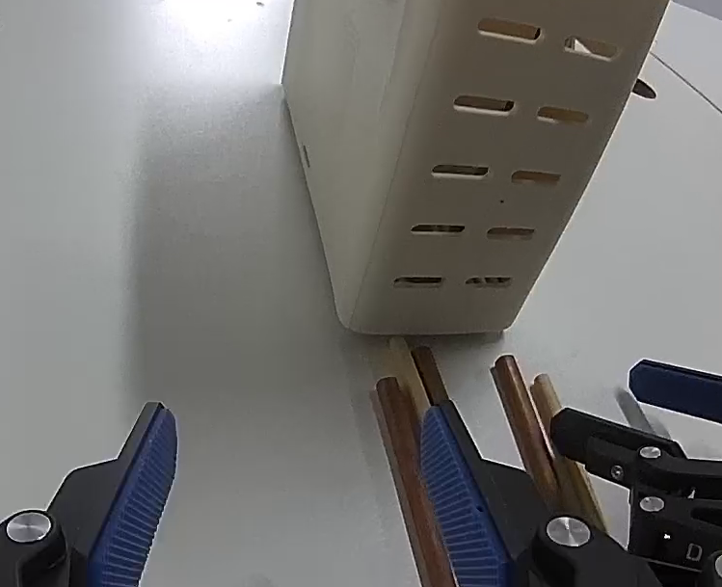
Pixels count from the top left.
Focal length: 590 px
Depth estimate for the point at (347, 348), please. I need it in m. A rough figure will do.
Roughly 0.23 metres
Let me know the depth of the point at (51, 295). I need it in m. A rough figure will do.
Roughly 0.21 metres
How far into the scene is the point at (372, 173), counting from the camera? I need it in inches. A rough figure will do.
Roughly 8 inches
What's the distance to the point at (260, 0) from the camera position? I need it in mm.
Roughly 470 millimetres
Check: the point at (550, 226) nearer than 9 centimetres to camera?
No
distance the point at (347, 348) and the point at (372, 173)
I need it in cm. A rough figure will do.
Roughly 7 centimetres
